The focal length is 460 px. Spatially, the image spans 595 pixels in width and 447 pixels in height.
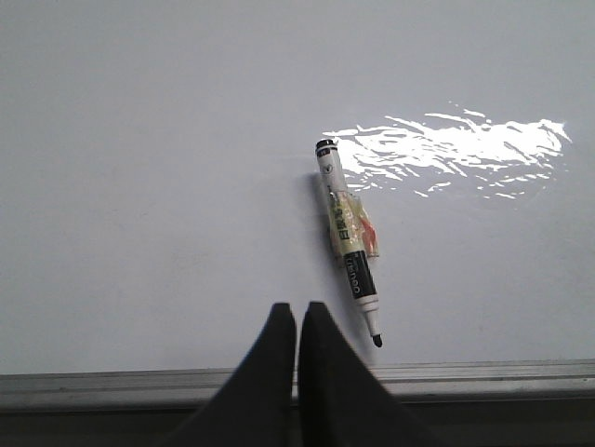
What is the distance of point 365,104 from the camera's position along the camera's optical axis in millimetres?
354

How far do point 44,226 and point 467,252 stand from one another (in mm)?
288

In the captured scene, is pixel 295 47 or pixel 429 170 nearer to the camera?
pixel 429 170

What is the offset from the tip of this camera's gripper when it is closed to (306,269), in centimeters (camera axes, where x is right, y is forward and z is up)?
(0.6, 19.0, -1.0)

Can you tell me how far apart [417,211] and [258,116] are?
0.453 feet

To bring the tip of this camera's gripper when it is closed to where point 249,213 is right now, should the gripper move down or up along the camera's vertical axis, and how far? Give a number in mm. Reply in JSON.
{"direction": "up", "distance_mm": 27}

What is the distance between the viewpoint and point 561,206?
324 mm

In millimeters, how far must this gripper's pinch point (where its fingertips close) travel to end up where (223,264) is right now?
197

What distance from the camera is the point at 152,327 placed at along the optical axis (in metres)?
0.291

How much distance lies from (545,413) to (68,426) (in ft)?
0.935

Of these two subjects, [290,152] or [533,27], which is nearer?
[290,152]

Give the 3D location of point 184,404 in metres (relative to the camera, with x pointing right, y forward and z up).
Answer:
(-0.067, 0.271, -0.117)

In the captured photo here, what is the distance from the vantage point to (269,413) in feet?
0.223

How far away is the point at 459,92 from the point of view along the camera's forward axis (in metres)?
0.358

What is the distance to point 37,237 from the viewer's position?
313 millimetres

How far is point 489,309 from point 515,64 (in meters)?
0.198

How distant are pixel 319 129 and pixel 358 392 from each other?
0.285 m

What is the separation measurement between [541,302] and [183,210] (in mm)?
245

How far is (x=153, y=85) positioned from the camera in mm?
361

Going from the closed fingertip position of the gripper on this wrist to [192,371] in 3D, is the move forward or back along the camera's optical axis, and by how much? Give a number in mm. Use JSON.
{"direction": "forward", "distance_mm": 165}

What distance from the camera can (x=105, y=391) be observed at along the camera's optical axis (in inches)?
10.80

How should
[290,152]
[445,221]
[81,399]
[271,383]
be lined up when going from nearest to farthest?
[271,383], [81,399], [445,221], [290,152]

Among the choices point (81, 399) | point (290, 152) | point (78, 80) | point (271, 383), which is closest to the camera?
point (271, 383)

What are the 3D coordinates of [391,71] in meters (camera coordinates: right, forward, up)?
(0.075, 0.366, 0.106)

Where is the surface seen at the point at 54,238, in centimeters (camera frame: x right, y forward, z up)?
(-16.5, 31.3, -2.3)

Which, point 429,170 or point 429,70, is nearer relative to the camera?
point 429,170

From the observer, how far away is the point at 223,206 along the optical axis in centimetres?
32.3
